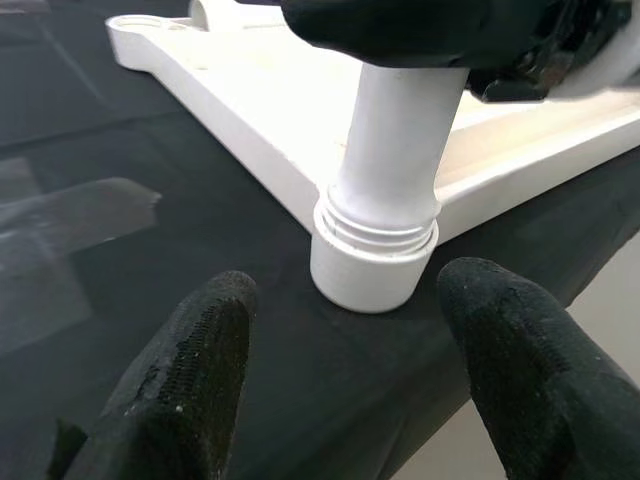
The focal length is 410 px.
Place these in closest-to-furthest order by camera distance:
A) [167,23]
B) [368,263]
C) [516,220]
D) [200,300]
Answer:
1. [200,300]
2. [368,263]
3. [516,220]
4. [167,23]

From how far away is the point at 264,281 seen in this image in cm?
20.9

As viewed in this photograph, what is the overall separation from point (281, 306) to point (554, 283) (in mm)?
168

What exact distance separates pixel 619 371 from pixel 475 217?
0.19 m

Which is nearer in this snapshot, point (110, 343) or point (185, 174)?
point (110, 343)

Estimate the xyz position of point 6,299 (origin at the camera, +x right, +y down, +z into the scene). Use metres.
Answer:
(-0.146, 0.027, 0.184)

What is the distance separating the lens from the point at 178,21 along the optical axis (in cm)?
37.8

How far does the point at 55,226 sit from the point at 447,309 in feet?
0.73

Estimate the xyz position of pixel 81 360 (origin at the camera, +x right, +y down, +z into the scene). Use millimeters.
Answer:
(-99, 49, 164)

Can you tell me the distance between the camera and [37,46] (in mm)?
412

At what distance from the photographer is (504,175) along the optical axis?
0.749 ft

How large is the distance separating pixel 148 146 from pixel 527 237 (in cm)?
27.1

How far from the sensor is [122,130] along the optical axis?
1.010ft

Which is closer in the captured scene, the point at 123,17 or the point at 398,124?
the point at 398,124

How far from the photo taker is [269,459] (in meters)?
0.14

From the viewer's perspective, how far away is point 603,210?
300 millimetres

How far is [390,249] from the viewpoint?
168 mm

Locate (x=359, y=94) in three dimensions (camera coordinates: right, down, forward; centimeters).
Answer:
(1.2, -5.1, 14.1)

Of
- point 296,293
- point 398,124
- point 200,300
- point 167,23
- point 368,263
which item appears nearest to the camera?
point 200,300

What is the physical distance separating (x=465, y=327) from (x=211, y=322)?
2.01 inches

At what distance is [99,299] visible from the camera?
0.19 metres

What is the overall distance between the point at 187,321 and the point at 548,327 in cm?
6.2

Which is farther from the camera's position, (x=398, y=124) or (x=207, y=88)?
(x=207, y=88)
